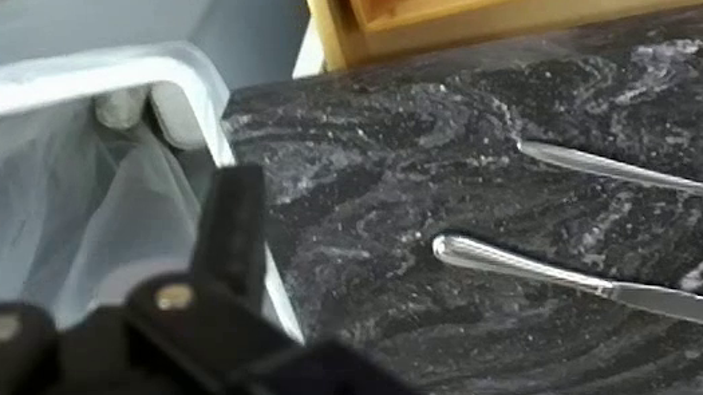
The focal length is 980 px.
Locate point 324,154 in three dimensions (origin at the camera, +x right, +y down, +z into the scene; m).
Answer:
(-0.016, -0.026, 0.586)

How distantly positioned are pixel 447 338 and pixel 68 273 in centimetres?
54.1

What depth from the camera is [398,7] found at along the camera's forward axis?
2.098 ft

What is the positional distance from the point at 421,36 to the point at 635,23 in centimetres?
15.0

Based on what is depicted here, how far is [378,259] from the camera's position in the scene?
63.0 cm

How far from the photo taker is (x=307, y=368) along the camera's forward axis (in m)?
0.096

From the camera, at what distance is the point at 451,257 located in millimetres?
623

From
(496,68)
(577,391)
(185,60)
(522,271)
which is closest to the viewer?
(496,68)

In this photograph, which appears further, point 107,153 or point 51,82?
point 107,153

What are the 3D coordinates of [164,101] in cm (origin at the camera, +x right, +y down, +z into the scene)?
(-23.7, -12.3, 123.6)

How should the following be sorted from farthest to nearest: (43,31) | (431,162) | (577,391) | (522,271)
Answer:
(43,31)
(577,391)
(522,271)
(431,162)

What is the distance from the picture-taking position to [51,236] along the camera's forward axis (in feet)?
3.520

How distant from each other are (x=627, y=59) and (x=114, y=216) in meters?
0.724

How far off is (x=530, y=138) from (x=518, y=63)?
0.157 feet

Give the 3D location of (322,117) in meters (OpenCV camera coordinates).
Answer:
(-0.017, -0.047, 0.571)

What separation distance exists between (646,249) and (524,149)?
105 mm

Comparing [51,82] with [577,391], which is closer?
[577,391]

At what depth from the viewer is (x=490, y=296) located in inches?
25.13

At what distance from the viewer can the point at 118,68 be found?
0.748 metres

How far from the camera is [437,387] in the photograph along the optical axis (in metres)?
0.694

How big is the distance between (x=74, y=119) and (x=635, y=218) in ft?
2.539

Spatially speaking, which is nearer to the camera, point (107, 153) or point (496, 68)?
point (496, 68)

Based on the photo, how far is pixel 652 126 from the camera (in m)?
0.552
